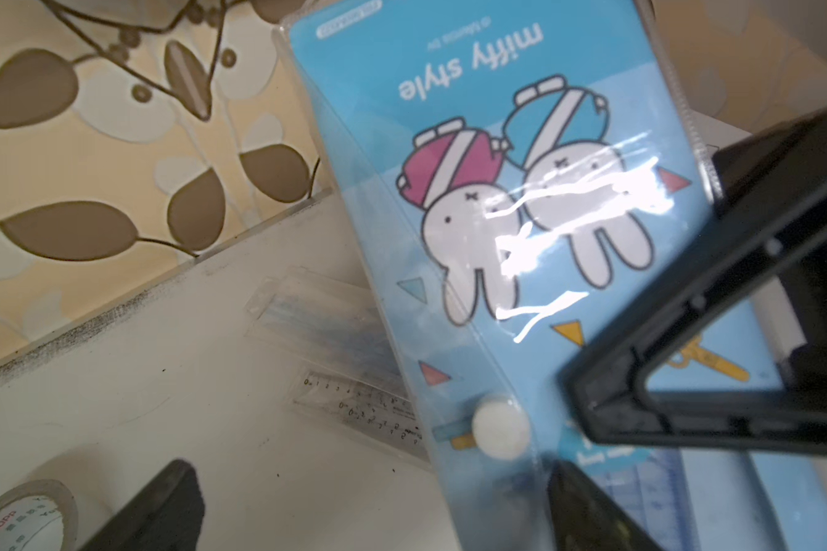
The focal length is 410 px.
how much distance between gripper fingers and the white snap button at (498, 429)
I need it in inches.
1.2 in.

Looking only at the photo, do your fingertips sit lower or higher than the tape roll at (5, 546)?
Higher.

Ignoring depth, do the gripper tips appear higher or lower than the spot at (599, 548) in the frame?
Higher.

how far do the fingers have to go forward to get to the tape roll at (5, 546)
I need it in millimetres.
116 mm.

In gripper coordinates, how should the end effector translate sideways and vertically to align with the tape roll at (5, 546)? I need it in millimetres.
Left: 270 mm / down: 232 mm.

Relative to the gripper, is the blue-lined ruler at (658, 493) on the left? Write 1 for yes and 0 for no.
0

